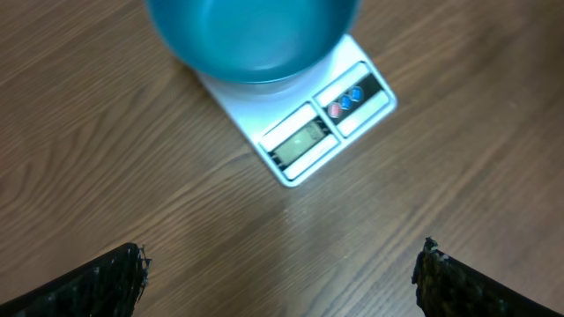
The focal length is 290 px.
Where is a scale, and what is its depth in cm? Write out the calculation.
Pixel: (300, 115)
Endpoints: (243, 133), (357, 44)
Size in pixels = √((357 - 243)² + (133 - 44)²) = 145 px
Actual size ≈ 15.3 cm
Distance = focal length × actual size / size in pixels = 290 × 15.3 / 145 = 30.6 cm
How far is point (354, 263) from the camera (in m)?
0.305
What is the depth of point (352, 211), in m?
0.309
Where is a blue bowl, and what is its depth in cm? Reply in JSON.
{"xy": [249, 40], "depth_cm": 28.0}
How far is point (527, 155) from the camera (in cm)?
32.1
